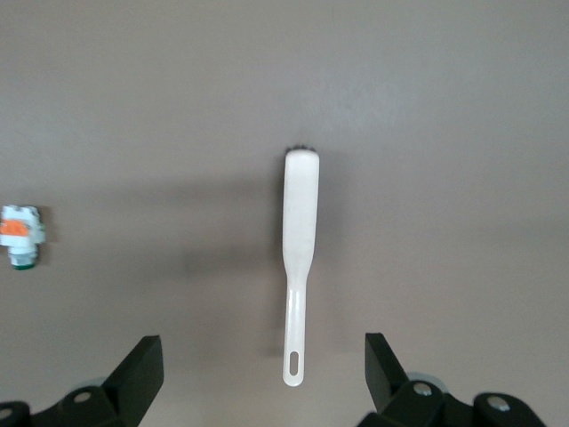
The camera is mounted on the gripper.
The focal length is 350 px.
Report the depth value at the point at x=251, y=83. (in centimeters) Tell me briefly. The point at x=251, y=83 has a depth from the camera of 41.6 centimeters.
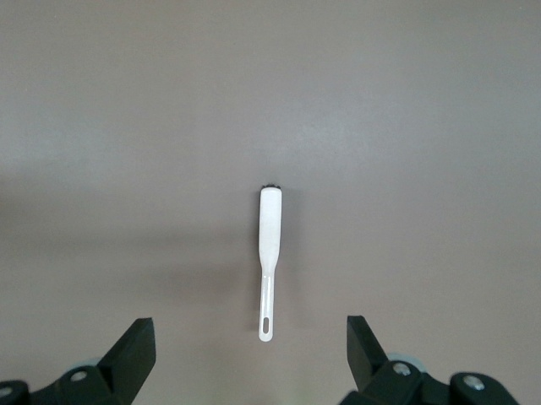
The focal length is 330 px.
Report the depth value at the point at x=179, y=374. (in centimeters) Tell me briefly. The point at x=179, y=374 has a depth from the camera of 68.2 centimeters.
